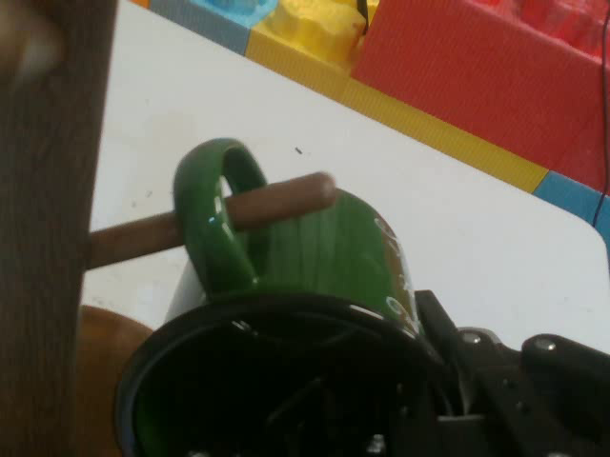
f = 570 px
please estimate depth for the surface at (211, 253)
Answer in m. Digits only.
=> 0.126
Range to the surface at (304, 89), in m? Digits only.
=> 0.516
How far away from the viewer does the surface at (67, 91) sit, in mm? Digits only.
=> 114
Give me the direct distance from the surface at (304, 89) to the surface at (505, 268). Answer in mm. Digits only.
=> 232
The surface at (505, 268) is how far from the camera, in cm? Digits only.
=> 42.3
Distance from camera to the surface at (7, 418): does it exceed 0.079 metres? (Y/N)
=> Y
